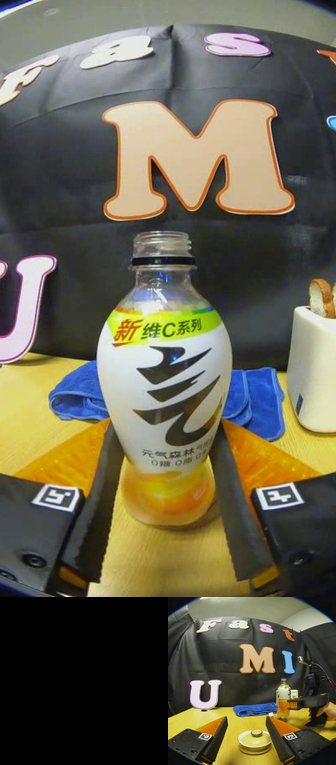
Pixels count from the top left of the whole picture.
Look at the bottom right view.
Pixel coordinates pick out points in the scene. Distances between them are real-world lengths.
<question>Tell me how far it is between the point at [215, 689] and the point at [217, 666]. Round it.</question>
<answer>approx. 0.23 m</answer>
<question>Depth ordering question: the point at [217, 666] in front of the point at [291, 682] relative to the camera? (yes/no)</question>
<answer>yes</answer>
<question>Which is further off, the point at [215, 689] or the point at [253, 643]?</question>
<answer>the point at [253, 643]</answer>
